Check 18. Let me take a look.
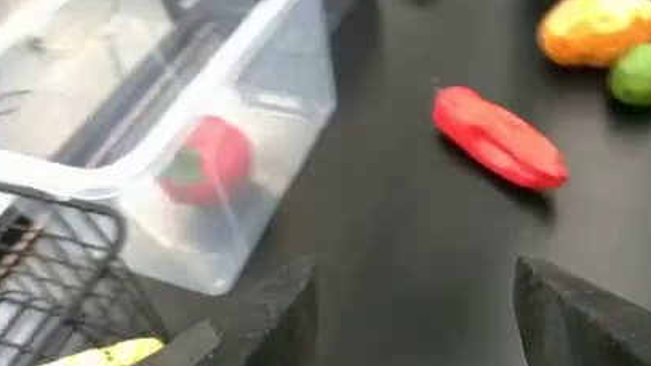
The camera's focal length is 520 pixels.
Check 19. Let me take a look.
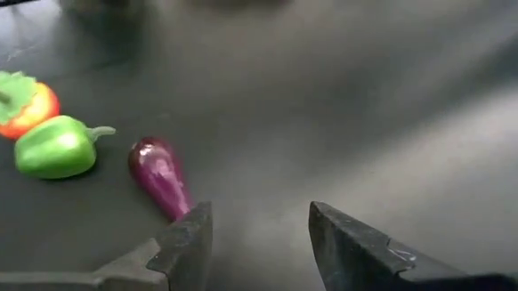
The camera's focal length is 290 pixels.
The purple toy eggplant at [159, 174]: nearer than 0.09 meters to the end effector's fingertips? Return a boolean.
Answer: True
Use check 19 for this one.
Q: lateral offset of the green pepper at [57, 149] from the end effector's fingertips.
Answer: 0.096 meters left.
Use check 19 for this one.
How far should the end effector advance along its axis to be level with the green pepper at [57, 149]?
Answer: About 0.035 meters.
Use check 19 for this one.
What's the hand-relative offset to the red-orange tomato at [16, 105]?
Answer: 0.118 meters left, 0.034 meters up, 0.044 meters forward.
